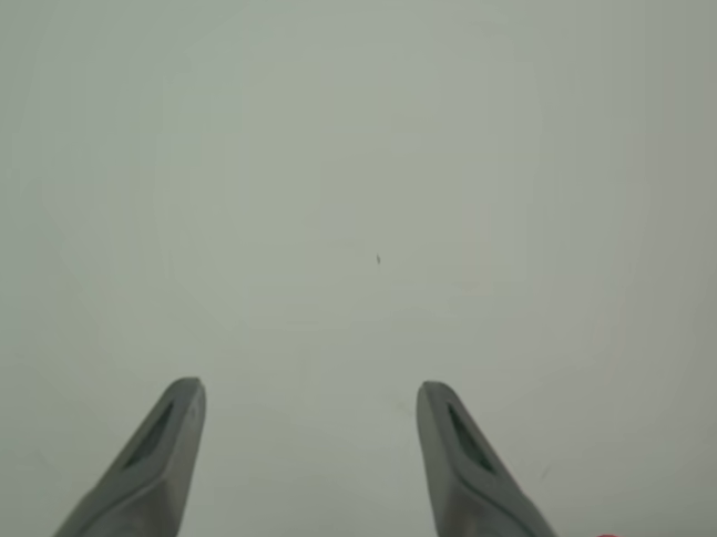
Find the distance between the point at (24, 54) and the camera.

572 mm

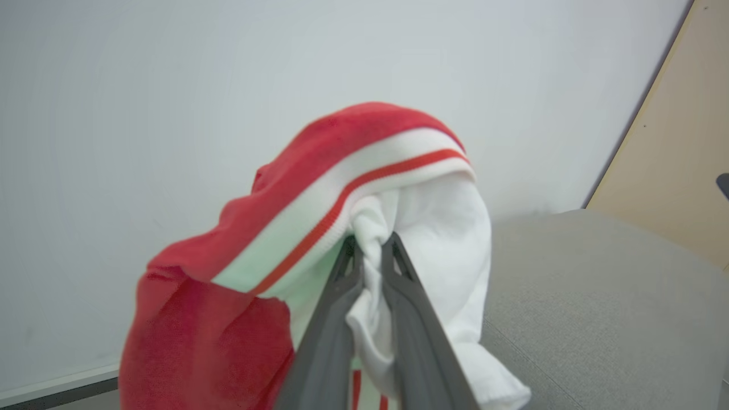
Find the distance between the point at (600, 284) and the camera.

558 mm

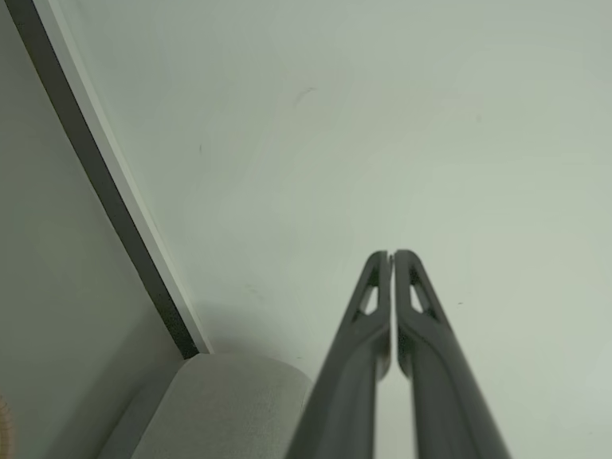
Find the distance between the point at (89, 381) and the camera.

686 mm

